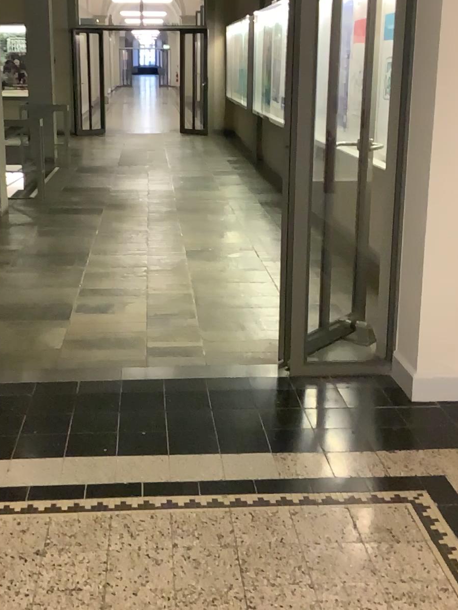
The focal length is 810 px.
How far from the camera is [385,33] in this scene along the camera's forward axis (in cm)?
417

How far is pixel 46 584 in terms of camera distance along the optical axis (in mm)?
2403

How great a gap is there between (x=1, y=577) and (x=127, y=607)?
0.40 meters

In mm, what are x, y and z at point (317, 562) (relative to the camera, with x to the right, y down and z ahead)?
(265, 774, 2548)

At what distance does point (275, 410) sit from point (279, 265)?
89cm

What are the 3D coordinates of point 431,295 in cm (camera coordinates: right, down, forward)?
(88, -4, 360)

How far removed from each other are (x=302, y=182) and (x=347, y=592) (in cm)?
207

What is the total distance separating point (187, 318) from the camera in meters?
4.70

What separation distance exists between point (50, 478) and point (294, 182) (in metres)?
1.86

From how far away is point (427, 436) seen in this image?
339 centimetres

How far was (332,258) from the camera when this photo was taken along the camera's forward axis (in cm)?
436

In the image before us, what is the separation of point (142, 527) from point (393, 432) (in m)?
1.21

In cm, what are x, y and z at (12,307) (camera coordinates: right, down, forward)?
(-129, 2, 479)

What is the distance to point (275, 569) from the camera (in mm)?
2502

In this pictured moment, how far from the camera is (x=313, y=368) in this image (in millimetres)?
4021

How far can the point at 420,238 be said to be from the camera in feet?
11.5

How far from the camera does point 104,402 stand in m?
3.64
